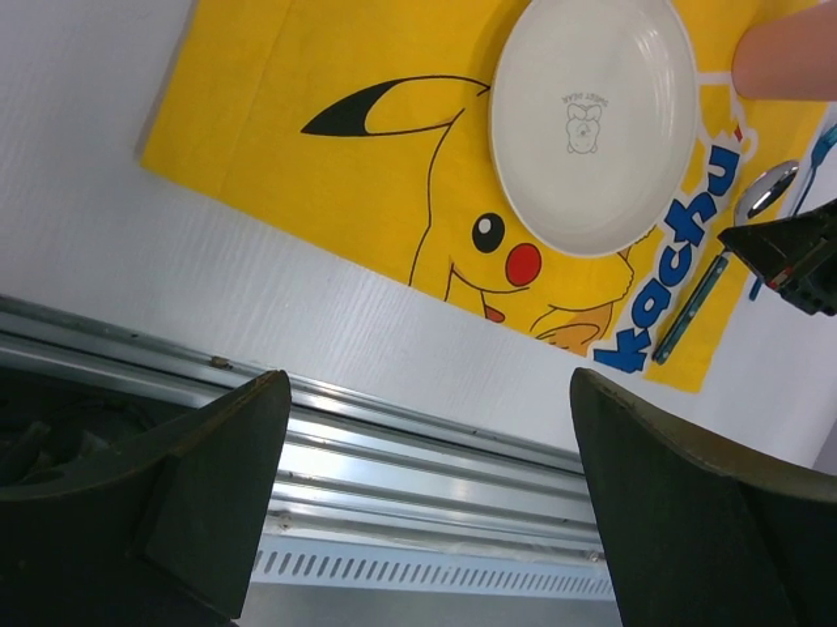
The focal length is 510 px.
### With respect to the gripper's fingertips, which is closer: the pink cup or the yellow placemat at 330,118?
the yellow placemat

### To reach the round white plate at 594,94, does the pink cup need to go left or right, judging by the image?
left

